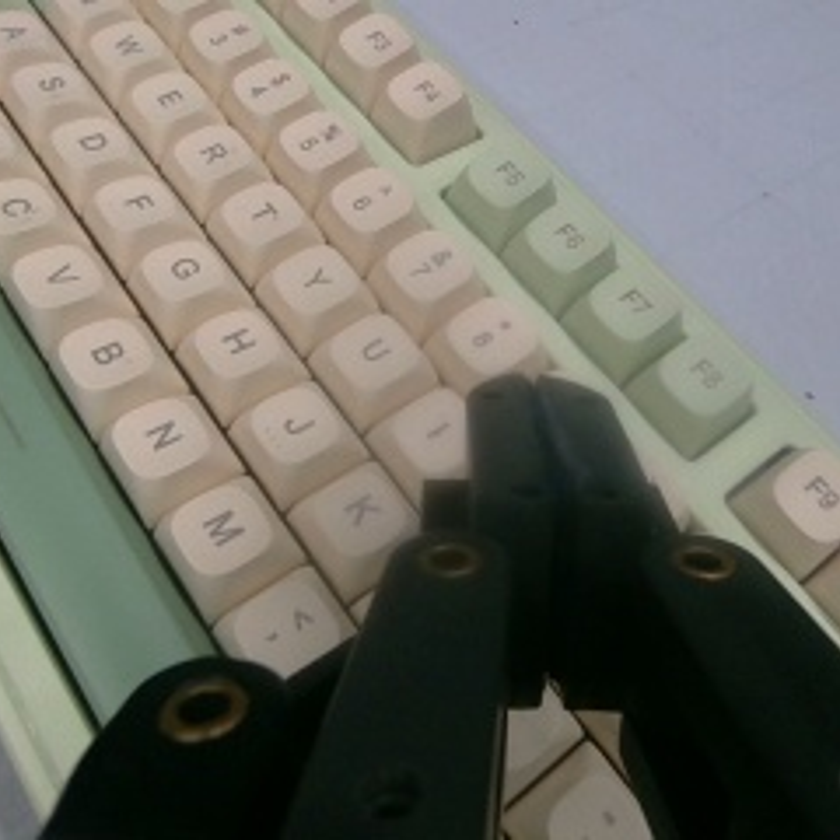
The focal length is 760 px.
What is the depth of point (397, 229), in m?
0.147
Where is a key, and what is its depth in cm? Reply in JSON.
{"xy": [351, 519], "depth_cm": 11.9}
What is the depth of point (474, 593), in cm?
6.9
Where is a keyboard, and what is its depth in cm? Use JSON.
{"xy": [173, 236], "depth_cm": 14.2}
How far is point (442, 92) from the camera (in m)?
0.162
